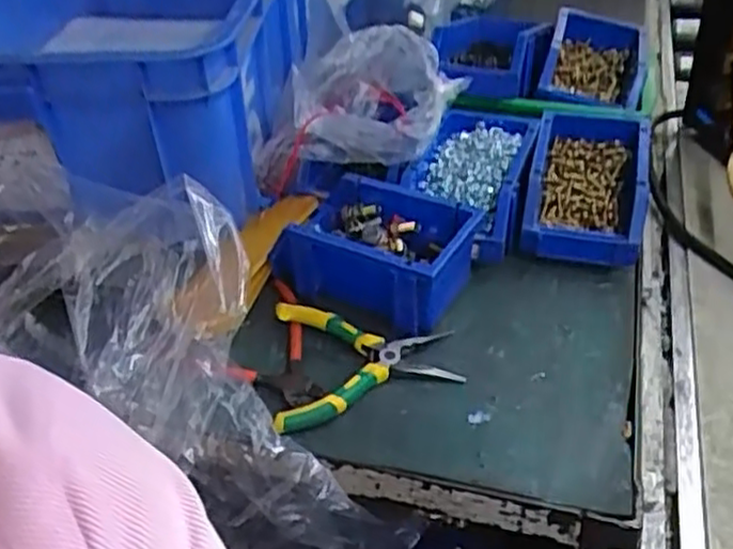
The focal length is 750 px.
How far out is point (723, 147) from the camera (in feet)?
2.813

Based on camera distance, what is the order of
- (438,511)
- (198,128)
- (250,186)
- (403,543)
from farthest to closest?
(250,186) > (198,128) > (403,543) > (438,511)

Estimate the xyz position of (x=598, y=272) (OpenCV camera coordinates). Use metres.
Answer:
(0.204, -0.001, 0.662)

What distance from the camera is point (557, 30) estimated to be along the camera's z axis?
2.584 ft

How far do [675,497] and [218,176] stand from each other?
0.450m

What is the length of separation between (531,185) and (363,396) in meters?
0.253

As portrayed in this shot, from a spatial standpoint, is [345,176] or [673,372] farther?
[345,176]

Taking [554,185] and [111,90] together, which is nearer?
[111,90]

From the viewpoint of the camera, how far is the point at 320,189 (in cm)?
70.2

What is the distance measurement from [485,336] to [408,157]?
179mm

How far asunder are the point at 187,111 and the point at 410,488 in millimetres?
349

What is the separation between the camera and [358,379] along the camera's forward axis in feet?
1.822

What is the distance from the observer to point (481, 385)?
0.563m

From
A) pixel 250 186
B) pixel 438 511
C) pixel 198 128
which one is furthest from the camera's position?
pixel 250 186

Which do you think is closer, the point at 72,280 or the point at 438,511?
the point at 438,511

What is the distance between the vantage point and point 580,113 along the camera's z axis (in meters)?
0.746

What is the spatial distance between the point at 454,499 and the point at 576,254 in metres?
0.262

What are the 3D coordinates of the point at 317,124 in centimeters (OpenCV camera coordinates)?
(-4.4, -13.7, 68.6)

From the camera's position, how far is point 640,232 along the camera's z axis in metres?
0.654

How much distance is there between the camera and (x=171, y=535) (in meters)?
0.215

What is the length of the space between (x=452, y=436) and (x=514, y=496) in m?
0.065

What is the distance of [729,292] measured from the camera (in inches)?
25.89

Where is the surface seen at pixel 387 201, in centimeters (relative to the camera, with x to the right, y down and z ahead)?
(1.8, -6.4, 65.5)
